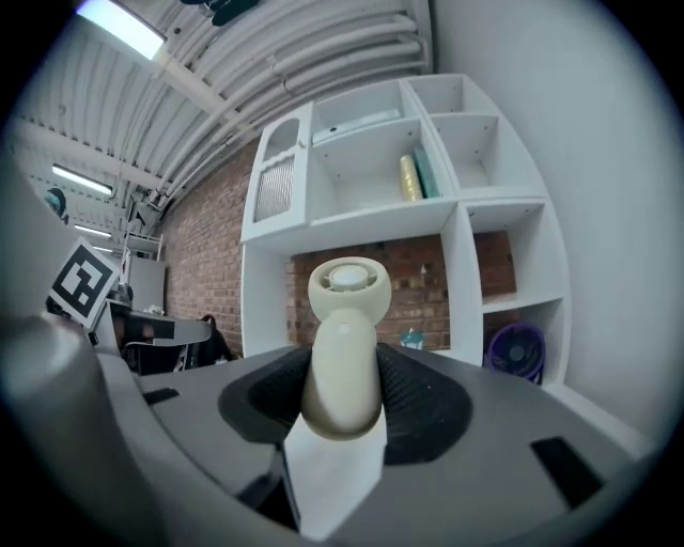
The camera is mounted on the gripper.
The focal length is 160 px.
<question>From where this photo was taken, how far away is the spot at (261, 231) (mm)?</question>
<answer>approximately 523 millimeters</answer>
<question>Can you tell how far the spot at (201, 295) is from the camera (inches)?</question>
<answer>approximately 48 inches</answer>
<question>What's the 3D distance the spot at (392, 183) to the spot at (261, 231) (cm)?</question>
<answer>approximately 57 centimeters</answer>
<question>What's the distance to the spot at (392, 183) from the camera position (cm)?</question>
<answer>approximately 65 centimeters</answer>
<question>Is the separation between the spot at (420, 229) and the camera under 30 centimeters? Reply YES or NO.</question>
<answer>NO</answer>
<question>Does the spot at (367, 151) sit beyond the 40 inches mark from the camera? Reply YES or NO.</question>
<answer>NO</answer>
